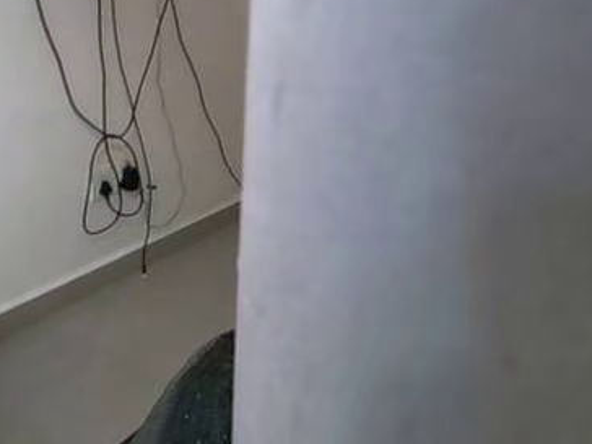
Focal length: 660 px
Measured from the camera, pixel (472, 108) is 0.048 metres away.
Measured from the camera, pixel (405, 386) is 0.056 metres away.
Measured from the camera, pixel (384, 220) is 0.053 metres away.
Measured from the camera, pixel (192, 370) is 0.075 metres away.
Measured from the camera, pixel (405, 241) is 0.053 metres away.
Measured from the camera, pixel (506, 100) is 0.047 metres away.
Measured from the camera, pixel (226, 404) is 0.068 metres away.
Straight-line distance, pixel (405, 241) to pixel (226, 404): 0.028 metres.
